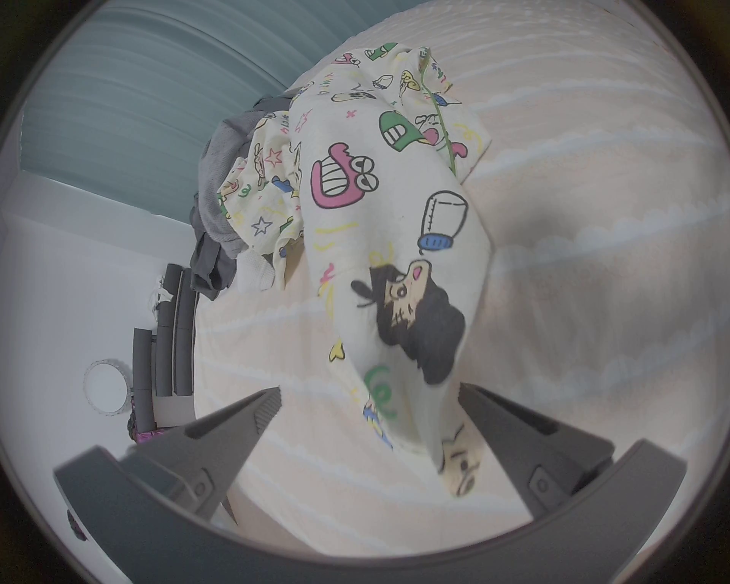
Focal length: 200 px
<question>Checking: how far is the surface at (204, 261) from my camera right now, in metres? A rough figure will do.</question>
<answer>0.35</answer>
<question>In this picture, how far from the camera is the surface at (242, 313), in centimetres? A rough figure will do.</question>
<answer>29</answer>
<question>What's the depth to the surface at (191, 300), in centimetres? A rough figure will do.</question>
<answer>149</answer>
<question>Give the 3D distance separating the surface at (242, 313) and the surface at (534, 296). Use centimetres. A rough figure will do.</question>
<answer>36</answer>
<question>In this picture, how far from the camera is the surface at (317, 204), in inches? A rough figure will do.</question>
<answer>4</answer>
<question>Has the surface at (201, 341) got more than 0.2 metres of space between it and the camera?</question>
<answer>Yes</answer>
